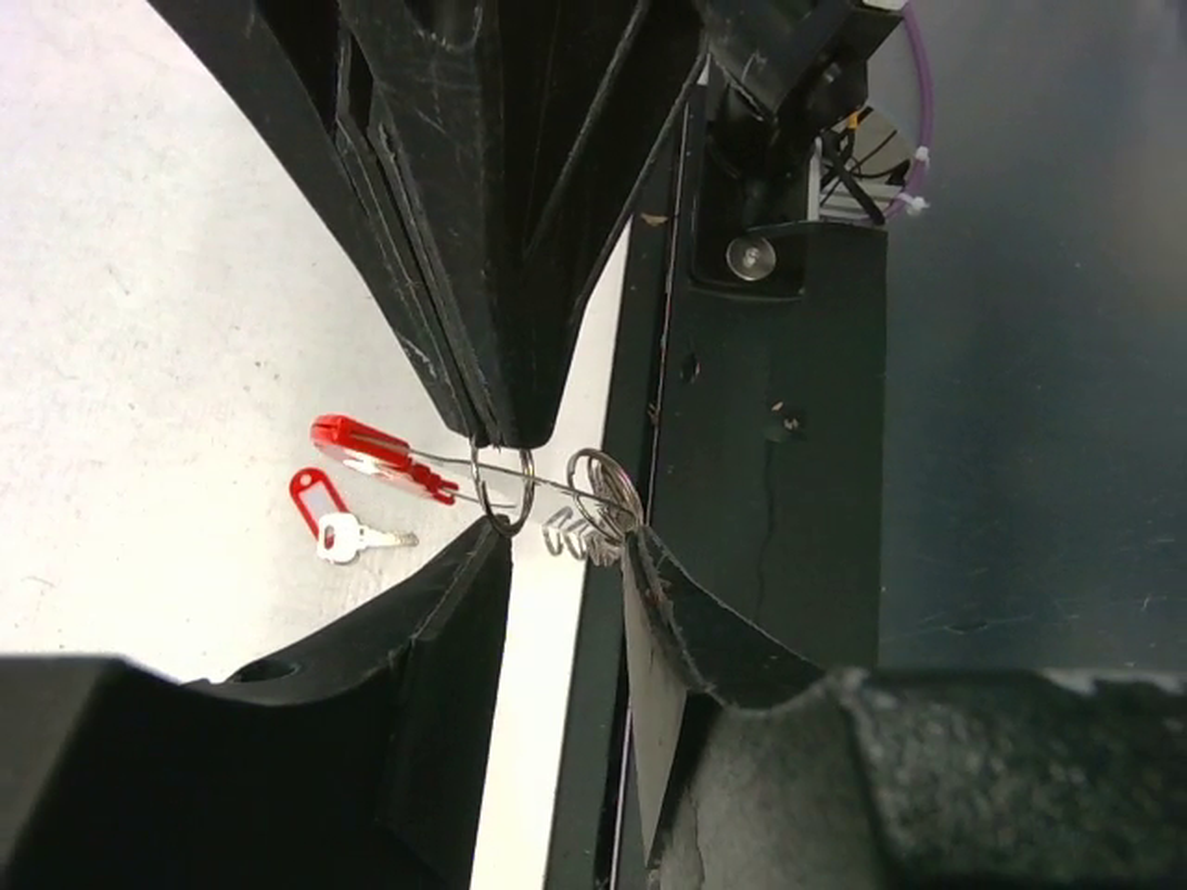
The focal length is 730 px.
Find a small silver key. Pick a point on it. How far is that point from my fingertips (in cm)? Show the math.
Where the fingertips would meet: at (565, 537), depth ≈ 14.9 cm
Small silver key: at (344, 536), depth ≈ 40.3 cm
Ahead = object depth - fingertip depth = 40.3 - 14.9 = 25.4 cm
Right of the fingertips ≈ -13.1 cm
Down from the fingertips ≈ 2.9 cm
Total distance = sqrt(ahead^2 + right^2 + down^2) = sqrt(25.4^2 + (-13.1)^2 + 2.9^2) = 28.7 cm
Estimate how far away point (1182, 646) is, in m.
0.41
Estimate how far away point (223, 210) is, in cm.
44.4
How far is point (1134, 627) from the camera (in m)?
0.41
